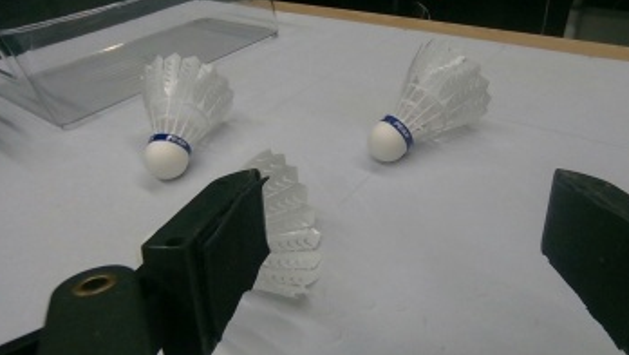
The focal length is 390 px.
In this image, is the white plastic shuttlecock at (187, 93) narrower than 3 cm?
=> no
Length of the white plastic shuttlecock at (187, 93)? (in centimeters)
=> 7.5 cm
